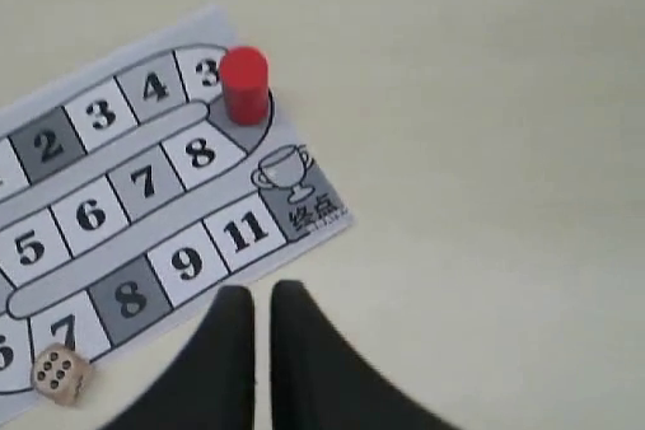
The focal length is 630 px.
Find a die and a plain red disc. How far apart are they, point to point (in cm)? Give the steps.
Die: pixel (61, 373), depth ≈ 39.4 cm
Plain red disc: pixel (244, 68), depth ≈ 42.7 cm
Difference in the image plane ≈ 22.8 cm
Depth difference = 42.7 - 39.4 = 3.3 cm
Total distance = √(difference in the image plane² + depth difference²) = √(22.8² + 3.3²) = 23.0 cm
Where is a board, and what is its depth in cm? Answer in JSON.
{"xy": [80, 220], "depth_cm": 45.4}
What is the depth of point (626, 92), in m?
0.47
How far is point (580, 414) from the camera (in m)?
0.39
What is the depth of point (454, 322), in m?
0.41
